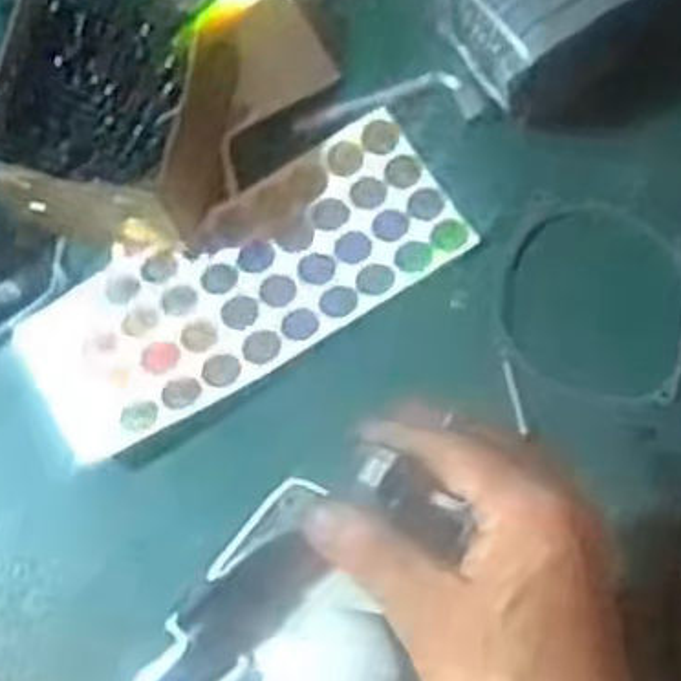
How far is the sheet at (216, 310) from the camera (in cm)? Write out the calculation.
Opposite edges: (38, 405), (437, 177)
Actual size ≈ 25.8 cm
Size in pixels = √((437 − 38)² + (405 − 177)²) = 460 px
Focal length ≈ 1280 px
Distance from the camera = focal length × actual size ÷ size in pixels = 1280 × 25.8 ÷ 460 = 71.8 cm
